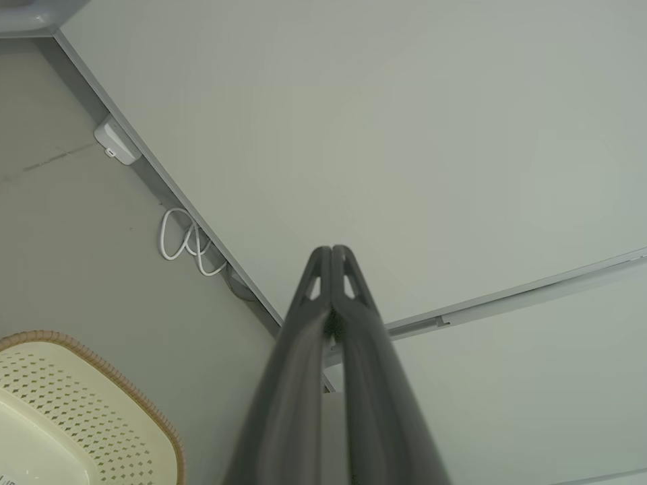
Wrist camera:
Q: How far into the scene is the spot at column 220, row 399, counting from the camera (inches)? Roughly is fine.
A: 29 in
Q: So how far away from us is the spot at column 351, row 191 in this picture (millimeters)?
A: 711 mm
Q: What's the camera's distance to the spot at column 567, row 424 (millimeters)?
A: 1117 mm
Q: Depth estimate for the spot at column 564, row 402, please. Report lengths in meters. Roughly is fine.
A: 1.05 m
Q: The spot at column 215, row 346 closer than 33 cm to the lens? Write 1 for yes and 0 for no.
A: 0
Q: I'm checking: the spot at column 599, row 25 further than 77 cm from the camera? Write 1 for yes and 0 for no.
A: 0
